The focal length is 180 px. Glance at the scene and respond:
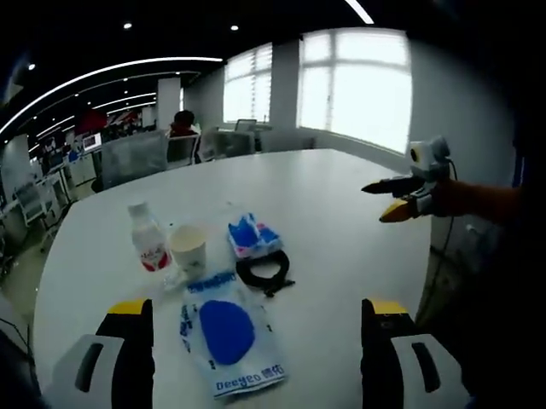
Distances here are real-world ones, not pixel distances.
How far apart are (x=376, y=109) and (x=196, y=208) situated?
2.43 meters

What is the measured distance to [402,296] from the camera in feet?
0.89

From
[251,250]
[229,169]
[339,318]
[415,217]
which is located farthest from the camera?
[229,169]

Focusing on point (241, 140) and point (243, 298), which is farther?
point (241, 140)

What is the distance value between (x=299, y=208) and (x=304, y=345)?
425 mm

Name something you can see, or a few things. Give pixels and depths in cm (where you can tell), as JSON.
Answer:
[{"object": "white table", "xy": [324, 196], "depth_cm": 66.8}, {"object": "red label", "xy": [153, 257], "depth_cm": 24.0}, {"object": "coiled black cable", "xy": [263, 271]}, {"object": "paper cup", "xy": [188, 247], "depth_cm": 28.6}, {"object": "blue disc", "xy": [226, 336], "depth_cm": 21.9}, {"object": "person", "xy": [181, 124], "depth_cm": 205.2}]

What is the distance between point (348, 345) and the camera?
0.21 metres

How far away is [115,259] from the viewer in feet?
1.10

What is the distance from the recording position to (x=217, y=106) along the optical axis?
4416mm

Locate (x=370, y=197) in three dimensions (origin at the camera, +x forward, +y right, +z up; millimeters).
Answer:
(689, 463, 85)

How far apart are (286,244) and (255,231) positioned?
87 mm

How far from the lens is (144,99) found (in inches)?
161.94

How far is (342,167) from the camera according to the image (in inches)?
42.64

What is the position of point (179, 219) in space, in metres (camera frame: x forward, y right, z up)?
(0.505, -0.256, -0.008)

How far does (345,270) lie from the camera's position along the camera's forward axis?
1.153ft

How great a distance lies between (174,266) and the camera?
347 mm

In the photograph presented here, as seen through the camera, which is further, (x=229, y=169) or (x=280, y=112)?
(x=280, y=112)

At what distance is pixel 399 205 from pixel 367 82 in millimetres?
2545
